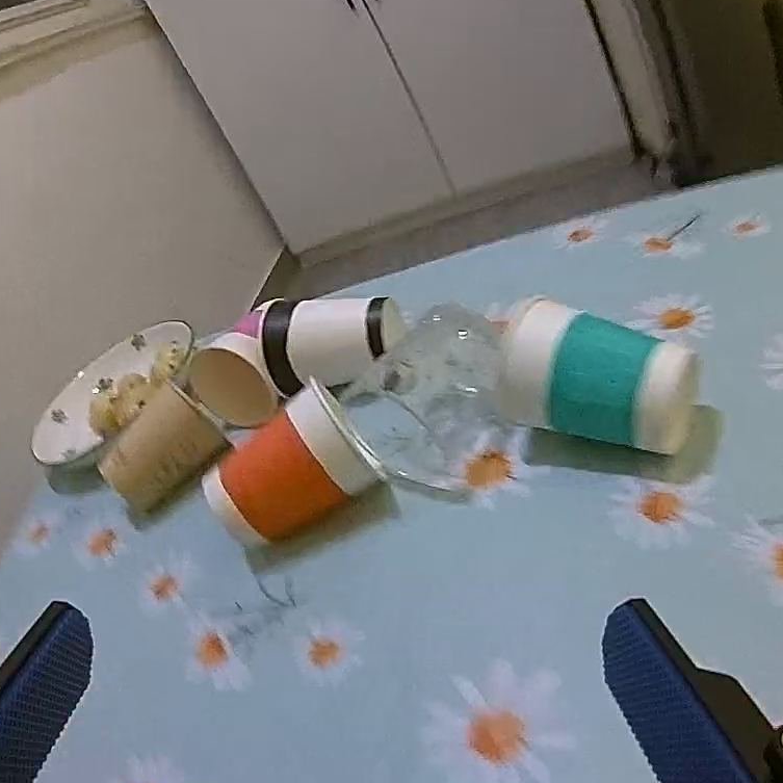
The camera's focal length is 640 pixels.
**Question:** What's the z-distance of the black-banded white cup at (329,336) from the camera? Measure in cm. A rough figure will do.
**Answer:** 44cm

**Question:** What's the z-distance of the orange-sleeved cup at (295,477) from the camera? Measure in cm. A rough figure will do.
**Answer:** 35cm

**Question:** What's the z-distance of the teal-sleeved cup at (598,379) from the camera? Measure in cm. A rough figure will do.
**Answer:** 29cm

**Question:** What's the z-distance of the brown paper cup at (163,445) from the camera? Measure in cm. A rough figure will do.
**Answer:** 45cm

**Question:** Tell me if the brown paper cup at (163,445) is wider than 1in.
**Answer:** yes

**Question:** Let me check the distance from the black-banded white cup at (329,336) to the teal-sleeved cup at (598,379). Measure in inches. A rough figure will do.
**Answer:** 8in

